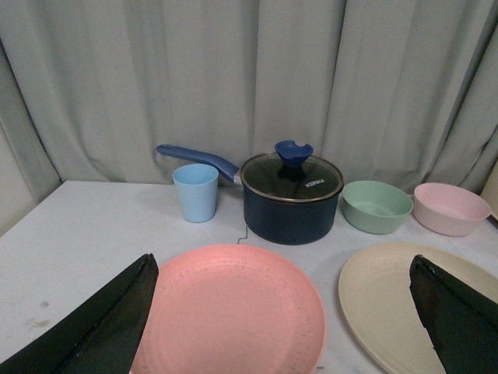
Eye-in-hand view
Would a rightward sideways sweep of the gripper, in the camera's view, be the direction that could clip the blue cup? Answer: No.
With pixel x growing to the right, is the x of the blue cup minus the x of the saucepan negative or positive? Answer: Negative.
